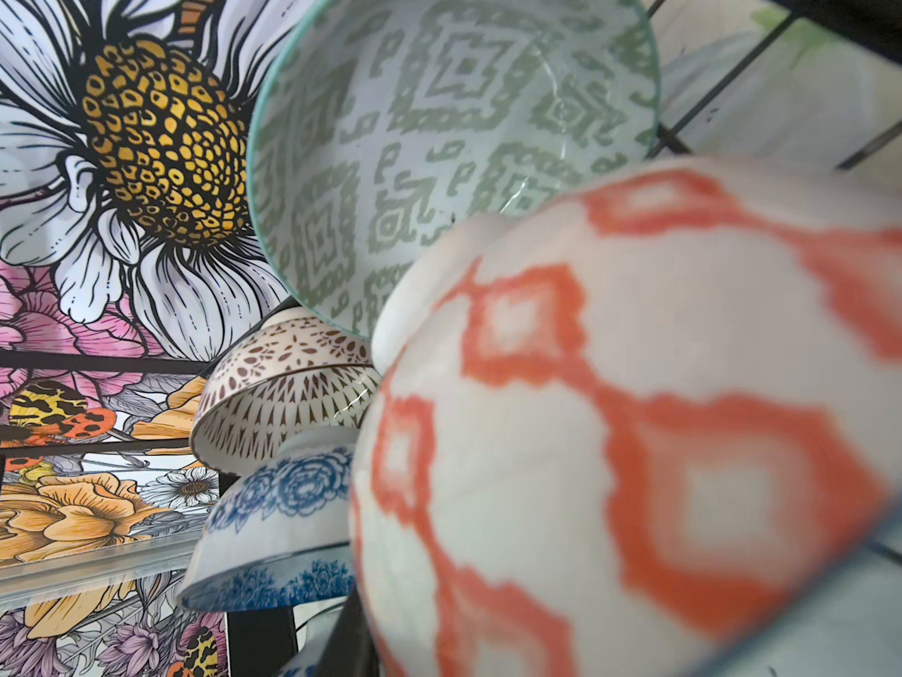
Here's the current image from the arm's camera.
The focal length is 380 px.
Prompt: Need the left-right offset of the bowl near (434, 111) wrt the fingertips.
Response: 11 mm to the right.

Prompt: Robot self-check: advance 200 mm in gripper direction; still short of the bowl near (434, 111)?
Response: No.

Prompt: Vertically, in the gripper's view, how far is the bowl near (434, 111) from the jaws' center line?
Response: 101 mm up.

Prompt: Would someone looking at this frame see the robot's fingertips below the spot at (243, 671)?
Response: No.

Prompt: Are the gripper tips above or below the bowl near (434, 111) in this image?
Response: Below.

